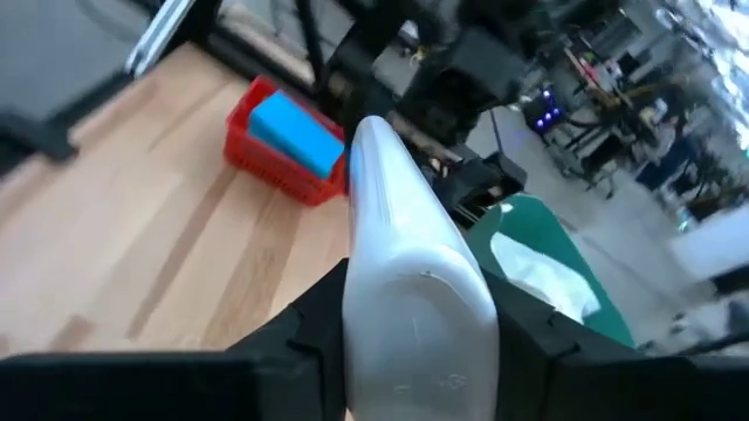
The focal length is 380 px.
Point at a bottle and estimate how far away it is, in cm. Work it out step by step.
Location: (419, 310)
Endpoints: (348, 268), (479, 268)
Size in the image = 479 - 348 = 131 px
Real size ≈ 2.7 cm
Depth = focal length × real size / size in the image = 380 × 2.7 / 131 = 7.8 cm
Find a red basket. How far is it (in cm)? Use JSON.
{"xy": [251, 156], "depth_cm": 42.5}
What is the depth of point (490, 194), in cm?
33.4
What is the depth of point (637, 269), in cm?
420.5
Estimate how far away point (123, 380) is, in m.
0.035
